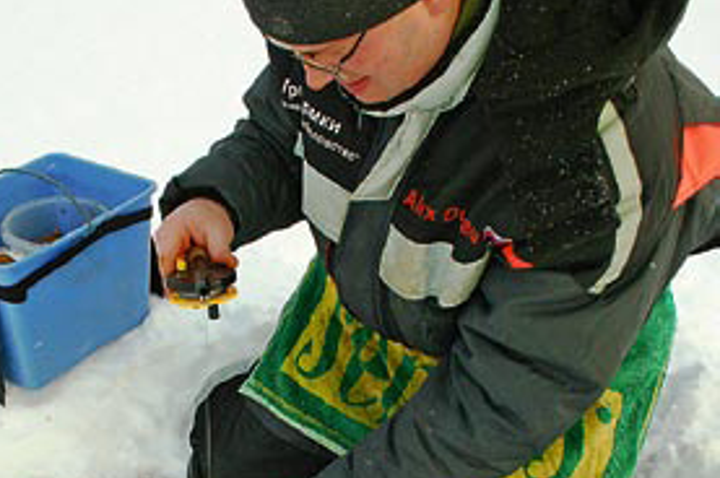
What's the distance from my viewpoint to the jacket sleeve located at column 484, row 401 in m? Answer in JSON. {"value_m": 2.0}
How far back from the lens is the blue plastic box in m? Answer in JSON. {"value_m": 2.5}
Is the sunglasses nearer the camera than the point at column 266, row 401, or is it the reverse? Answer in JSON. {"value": "sunglasses"}
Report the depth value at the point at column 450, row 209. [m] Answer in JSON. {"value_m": 2.0}
